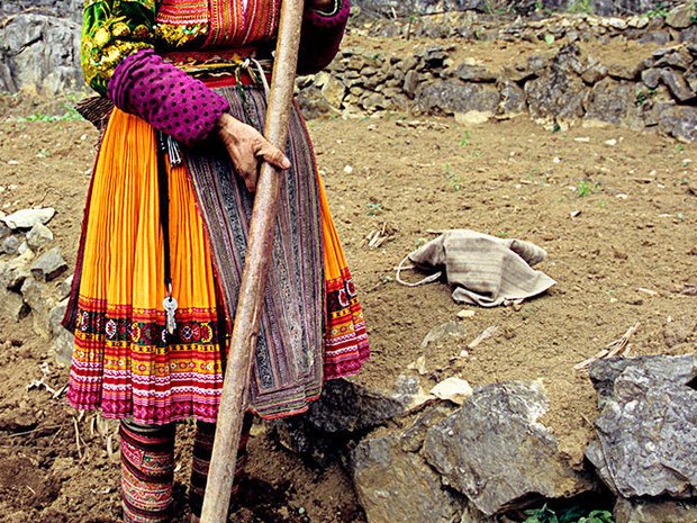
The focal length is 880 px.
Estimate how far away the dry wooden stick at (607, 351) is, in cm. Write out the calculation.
Edge pixels: (575, 370), (638, 325)
True size: about 20.9 cm
Size in pixels = sqrt((638 - 575)^2 + (370 - 325)^2) = 77 px
Distance = focal length * true size / size in pixels = 880 * 20.9 / 77 = 238.9 cm
